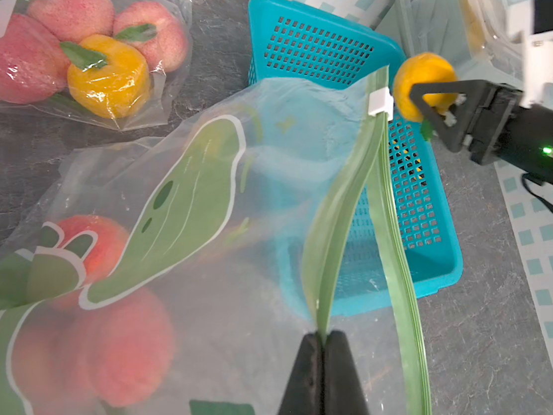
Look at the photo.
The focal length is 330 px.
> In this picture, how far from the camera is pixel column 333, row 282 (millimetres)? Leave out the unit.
97
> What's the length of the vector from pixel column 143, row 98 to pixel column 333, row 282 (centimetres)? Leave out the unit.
31.6
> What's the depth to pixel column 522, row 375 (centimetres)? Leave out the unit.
55.9
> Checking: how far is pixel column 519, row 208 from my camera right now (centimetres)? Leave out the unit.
71.4
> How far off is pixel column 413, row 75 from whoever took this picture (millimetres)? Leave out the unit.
330
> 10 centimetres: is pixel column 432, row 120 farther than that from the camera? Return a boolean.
true
